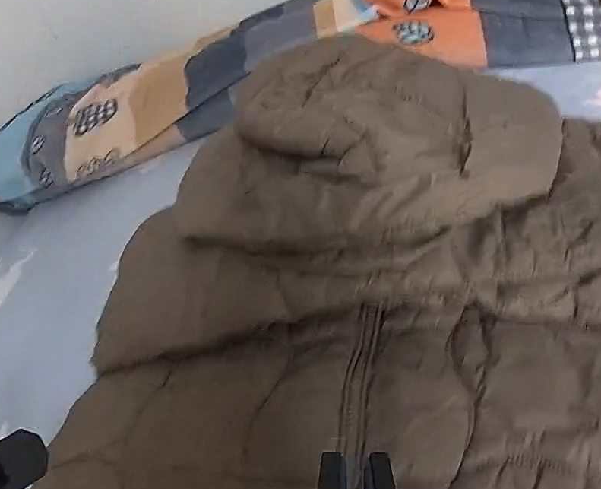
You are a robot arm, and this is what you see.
For this image, determine the depth of point (159, 367). 319 mm
Camera-wise, point (0, 448) or point (454, 166), which is closer? point (0, 448)
Estimate the distance from the camera to point (424, 110). 272 mm
